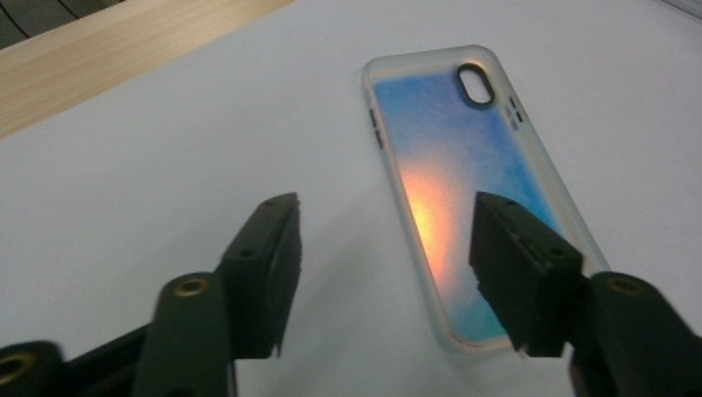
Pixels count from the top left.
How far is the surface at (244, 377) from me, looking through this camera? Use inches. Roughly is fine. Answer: 5 in
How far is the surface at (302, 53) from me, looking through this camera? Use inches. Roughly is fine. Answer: 8 in
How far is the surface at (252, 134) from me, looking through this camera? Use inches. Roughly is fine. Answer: 7 in
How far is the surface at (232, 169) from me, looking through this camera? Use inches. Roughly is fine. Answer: 7 in
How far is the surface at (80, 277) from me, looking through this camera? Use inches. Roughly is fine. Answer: 6 in
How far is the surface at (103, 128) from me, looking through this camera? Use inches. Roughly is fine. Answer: 7 in
